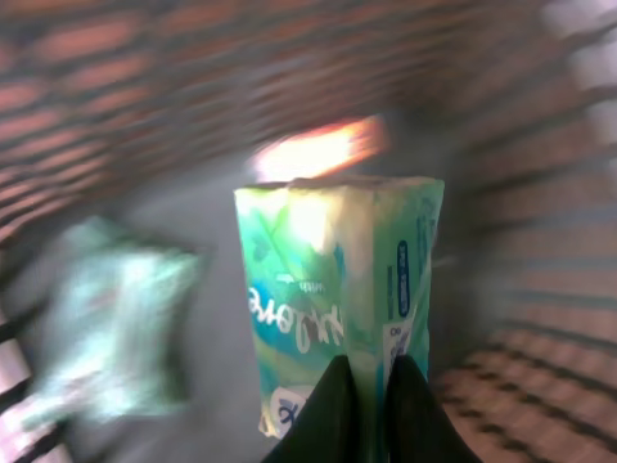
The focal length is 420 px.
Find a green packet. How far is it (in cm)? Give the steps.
Position in the image: (109, 378)
Edge pixels: (101, 420), (142, 238)
Size in pixels = sqrt((142 - 101)^2 + (420 - 238)^2) = 187 px
Physical size: about 12.3 cm
Depth = focal length * physical size / size in pixels = 420 * 12.3 / 187 = 27.6 cm
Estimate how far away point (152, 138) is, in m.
0.21
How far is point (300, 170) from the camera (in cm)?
31.5
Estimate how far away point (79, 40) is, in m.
0.12
